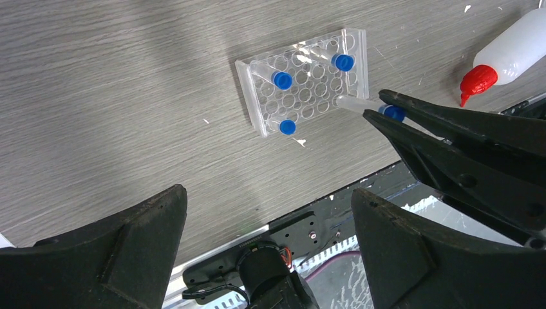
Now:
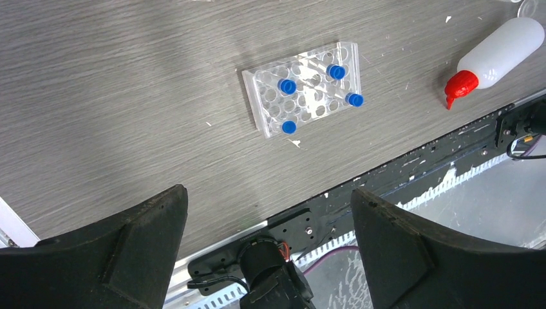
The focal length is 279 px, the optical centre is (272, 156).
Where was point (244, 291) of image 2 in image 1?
[243, 299]
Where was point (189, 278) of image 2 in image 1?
[184, 287]
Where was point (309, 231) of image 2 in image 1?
[313, 235]
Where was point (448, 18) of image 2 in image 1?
[467, 7]
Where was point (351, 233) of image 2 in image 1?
[355, 236]
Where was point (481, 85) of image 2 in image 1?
[500, 81]
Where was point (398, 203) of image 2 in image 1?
[405, 205]
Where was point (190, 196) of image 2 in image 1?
[188, 198]
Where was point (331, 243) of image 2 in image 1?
[335, 247]
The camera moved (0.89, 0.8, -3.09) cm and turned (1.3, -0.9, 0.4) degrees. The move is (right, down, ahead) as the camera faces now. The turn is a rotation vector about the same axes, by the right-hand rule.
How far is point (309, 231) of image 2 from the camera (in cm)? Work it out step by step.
In image 1: (313, 235)
Lens distortion: small
Corrected for the turn = (313, 235) rotated by (-1.3, 0.9, -0.4) degrees = (318, 242)
Parallax in y = 242 - 231 = 11 px
Pixels from centre = 242 - 156 = 86 px
Depth = (focal length · move down - pixels from centre · move ahead) / parallax = (279 · 0.8 - 86 · (-3.09)) / 11 = (223.2 - (-265.74)) / 11 = 488.94 / 11 = 44.4 cm
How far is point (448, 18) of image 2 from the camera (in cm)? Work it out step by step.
In image 1: (467, 7)
Lens distortion: small
Corrected for the turn = (467, 7) rotated by (-1.3, 0.9, -0.4) degrees = (470, 12)
Parallax in x = 470 - 448 = 22 px
Pixels from centre = 470 - 272 = 198 px
Depth = (focal length · move right - pixels from centre · move ahead) / parallax = (279 · 0.89 - 198 · (-3.09)) / 22 = (248.31 - (-611.82)) / 22 = 860.13 / 22 = 39.1 cm
